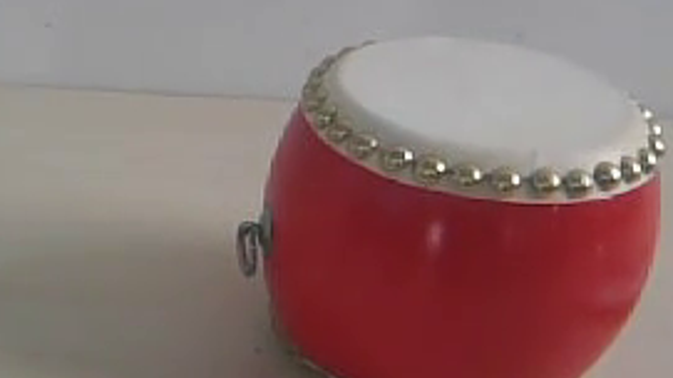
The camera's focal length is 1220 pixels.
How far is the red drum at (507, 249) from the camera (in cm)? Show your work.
Actual size ~ 13.5 cm
Edges: (276, 150), (637, 305)
Apparent size = sqrt((637 - 276)**2 + (305 - 150)**2) = 393 px
Distance = focal length * actual size / apparent size = 1220 * 13.5 / 393 = 41.9 cm
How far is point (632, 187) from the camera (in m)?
0.39
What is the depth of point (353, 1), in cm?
64.5
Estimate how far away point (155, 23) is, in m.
0.65
